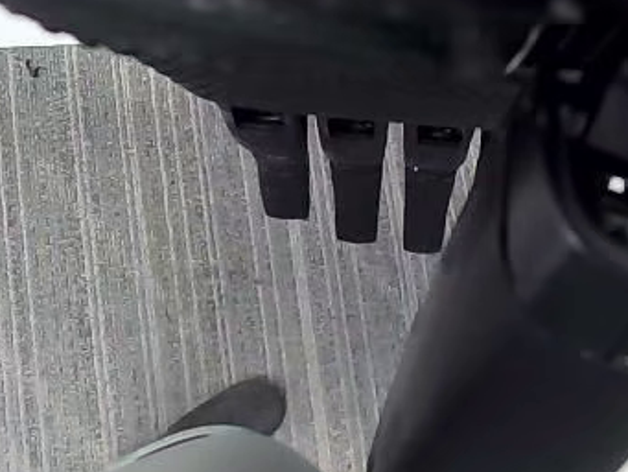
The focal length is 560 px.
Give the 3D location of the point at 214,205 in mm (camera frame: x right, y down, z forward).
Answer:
(-101, -31, 634)

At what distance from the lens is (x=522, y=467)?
0.067 meters

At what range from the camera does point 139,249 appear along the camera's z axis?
62.9cm

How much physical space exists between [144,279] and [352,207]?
0.491 meters

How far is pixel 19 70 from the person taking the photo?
0.661 metres

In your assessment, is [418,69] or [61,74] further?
[61,74]

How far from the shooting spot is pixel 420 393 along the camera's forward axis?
0.072 meters

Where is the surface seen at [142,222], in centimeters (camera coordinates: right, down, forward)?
(-17.1, -1.3, 63.4)

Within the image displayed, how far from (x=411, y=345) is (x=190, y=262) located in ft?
1.863

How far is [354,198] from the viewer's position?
0.165m

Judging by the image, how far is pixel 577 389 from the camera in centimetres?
5.6

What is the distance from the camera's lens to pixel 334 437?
0.595 m

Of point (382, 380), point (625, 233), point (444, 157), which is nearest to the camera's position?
point (625, 233)

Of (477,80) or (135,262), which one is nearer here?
(477,80)

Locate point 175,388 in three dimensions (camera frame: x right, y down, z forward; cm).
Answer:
(-13.5, 15.5, 60.8)

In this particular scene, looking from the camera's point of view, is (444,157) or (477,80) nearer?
(477,80)

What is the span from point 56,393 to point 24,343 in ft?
0.188

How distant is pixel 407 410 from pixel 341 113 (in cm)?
4.4

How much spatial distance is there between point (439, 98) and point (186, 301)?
0.577 m

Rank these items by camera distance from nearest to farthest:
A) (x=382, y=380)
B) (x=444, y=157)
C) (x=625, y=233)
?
(x=625, y=233) → (x=444, y=157) → (x=382, y=380)

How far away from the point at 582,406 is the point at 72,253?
0.632m

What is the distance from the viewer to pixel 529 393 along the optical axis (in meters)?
0.059

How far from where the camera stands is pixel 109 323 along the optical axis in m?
0.619
